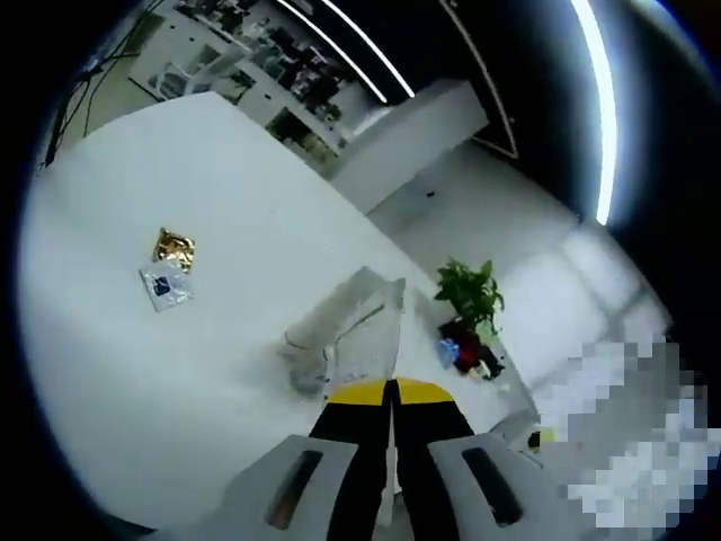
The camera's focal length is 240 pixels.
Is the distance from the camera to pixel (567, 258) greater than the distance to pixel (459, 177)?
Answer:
No.
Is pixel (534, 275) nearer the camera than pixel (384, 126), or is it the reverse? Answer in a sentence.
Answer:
That would be pixel (534, 275).
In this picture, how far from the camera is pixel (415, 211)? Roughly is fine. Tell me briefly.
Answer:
Roughly 3.2 m from the viewpoint.
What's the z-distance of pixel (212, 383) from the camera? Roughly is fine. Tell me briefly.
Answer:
0.2 m or so.
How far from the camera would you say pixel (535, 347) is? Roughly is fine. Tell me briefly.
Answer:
Somewhere near 1.8 m.
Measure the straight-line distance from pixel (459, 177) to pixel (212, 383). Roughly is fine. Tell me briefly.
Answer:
3.5 m
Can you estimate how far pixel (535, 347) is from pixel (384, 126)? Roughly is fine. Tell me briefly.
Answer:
2.9 m or so.
